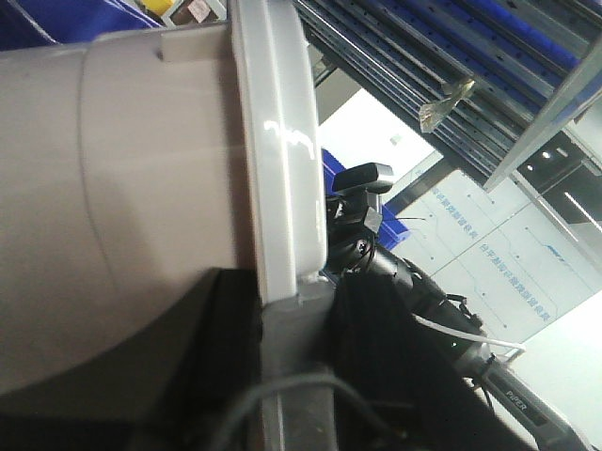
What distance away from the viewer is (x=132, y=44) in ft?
0.365

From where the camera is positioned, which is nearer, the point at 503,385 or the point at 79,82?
the point at 79,82

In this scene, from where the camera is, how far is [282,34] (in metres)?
0.098

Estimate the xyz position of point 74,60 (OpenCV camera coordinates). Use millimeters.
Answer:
(-51, -34, 111)

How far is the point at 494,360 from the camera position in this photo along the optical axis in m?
0.559

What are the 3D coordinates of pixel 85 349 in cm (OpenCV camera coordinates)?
(-4.8, 3.4, 11.0)

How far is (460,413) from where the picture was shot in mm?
68

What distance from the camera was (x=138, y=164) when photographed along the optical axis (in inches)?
3.98

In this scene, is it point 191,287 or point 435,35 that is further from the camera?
point 435,35

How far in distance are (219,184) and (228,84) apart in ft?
0.076

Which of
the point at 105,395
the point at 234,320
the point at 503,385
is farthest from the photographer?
the point at 503,385

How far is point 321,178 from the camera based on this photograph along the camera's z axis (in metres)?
0.101

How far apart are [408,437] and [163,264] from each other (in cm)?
6.2

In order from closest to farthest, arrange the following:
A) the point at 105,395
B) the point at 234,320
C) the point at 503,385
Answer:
the point at 105,395, the point at 234,320, the point at 503,385

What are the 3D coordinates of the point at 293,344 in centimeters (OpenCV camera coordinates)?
(0.1, 3.1, 10.3)

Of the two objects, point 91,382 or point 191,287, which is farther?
point 191,287

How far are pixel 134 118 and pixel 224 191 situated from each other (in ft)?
0.083

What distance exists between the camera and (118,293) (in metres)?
0.106

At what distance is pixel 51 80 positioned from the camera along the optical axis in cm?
10.8

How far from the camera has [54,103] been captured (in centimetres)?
10.5

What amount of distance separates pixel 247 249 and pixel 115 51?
5.7cm

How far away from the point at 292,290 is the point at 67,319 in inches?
2.08

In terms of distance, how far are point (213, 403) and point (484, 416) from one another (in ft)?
0.131
